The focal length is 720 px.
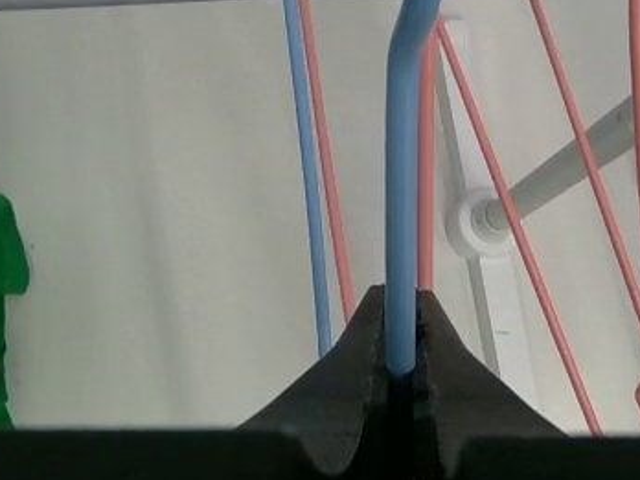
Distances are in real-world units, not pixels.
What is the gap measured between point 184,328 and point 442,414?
471mm

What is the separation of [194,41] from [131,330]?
0.231m

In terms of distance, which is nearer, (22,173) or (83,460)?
(83,460)

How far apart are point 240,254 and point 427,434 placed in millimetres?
484

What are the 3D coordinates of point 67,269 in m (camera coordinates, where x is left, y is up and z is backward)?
(0.176, -0.020, -0.531)

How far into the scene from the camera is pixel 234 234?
0.556 metres

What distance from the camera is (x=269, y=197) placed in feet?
1.858

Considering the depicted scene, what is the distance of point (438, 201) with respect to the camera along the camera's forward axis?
1.933ft

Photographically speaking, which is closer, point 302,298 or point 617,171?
point 302,298

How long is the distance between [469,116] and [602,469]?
570mm

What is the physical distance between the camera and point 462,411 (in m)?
0.080

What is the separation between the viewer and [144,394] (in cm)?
52.1

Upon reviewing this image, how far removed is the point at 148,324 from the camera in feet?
1.744

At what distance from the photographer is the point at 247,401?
530mm

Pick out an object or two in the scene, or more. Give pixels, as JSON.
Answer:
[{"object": "blue hanger", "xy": [403, 124]}]

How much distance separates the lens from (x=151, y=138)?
0.561 meters

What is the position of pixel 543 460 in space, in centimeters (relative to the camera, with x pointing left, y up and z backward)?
(-1.0, -1.0, -3.2)

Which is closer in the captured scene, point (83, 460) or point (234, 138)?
point (83, 460)
